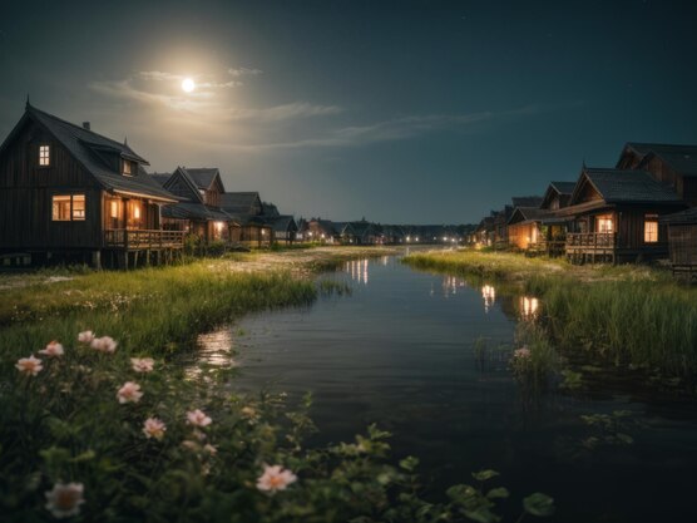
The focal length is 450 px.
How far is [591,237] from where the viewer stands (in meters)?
32.1

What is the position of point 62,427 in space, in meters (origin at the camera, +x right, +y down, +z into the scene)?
(-2.12, 1.23, 3.42)

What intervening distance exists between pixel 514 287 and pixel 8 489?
21355 mm

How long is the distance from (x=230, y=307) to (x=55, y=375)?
35.6ft

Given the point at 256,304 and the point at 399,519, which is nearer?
the point at 399,519

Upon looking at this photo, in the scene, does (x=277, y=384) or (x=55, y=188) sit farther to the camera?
(x=55, y=188)

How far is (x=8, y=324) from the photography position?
35.7 feet

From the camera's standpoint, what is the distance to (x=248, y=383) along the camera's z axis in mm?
7877

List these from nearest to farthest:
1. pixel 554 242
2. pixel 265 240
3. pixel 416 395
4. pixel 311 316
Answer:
pixel 416 395
pixel 311 316
pixel 554 242
pixel 265 240

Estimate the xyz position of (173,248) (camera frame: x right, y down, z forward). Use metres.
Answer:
(-12.07, -0.85, 31.69)

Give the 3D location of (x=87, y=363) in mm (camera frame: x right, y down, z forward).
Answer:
(-2941, 1147, 5191)

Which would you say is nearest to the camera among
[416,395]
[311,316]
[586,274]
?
[416,395]

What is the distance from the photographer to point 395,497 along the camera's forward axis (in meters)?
4.41

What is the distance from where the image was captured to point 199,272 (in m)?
20.6

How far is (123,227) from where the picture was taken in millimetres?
28226

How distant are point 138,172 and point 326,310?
73.1ft

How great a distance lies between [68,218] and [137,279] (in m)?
11.5

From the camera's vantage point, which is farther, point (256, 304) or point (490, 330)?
point (256, 304)

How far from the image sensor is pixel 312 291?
19.4 meters

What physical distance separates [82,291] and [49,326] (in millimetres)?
6023

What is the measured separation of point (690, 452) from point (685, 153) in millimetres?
35123

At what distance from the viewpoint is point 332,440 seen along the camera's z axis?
561 cm

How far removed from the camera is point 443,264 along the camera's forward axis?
1480 inches
